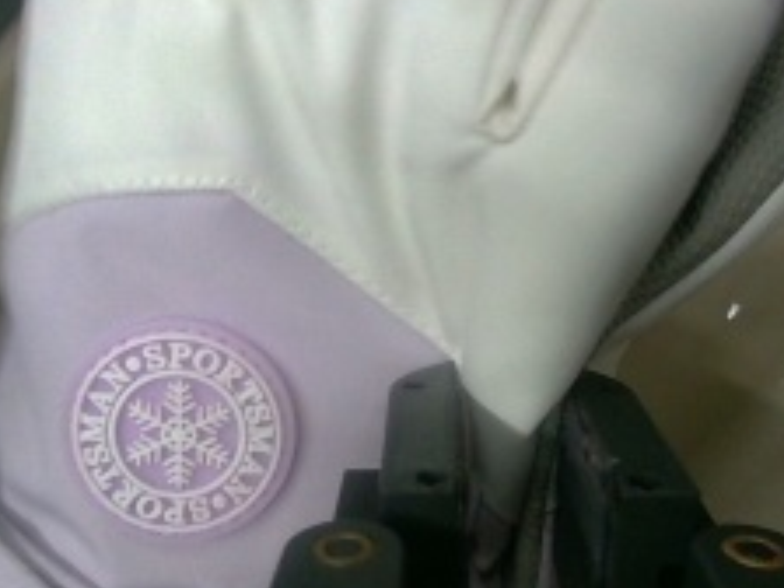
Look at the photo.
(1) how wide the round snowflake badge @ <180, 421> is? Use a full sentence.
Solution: A gripper closing on the round snowflake badge @ <180, 421> needs an opening of about 2.7 cm.
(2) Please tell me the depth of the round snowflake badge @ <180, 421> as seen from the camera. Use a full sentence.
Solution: The round snowflake badge @ <180, 421> is at a depth of 9.2 cm.
